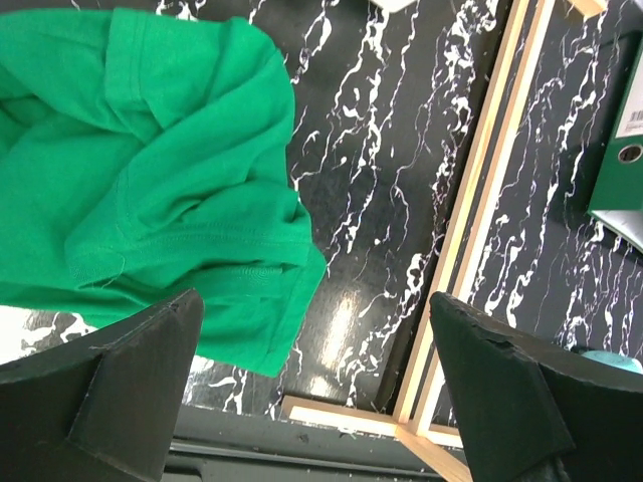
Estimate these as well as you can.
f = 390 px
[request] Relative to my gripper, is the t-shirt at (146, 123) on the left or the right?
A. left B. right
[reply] A
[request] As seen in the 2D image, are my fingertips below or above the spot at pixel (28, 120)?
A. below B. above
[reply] A
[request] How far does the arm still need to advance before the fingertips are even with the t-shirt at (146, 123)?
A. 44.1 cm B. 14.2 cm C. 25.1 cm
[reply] B
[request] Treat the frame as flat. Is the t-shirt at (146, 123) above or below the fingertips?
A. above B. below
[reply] A
